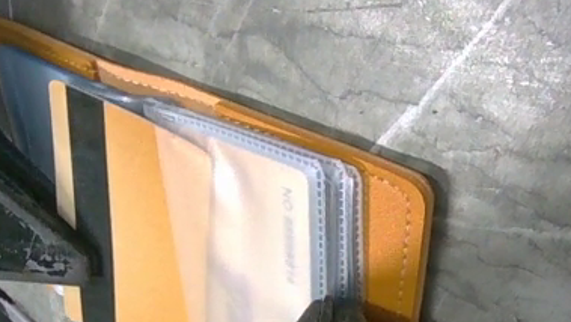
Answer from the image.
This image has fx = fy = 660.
In this picture, how far from the camera is point 186,124, in m? Digits only.
0.162
Which is at a greater distance from the camera, point 366,0 or point 213,288?
point 213,288
please estimate depth for point 556,253
In m, please. Digits only.
0.115
What's the camera's distance to point 148,119, in m? Digits only.
0.171
What depth does the camera see point 320,146 at, in m? Digits only.
0.141
distance from point 148,119 to point 466,125, in m? Digits only.
0.085
Work out how far point 466,125 is from the camera's viewpoint. In m, please. Digits only.
0.119
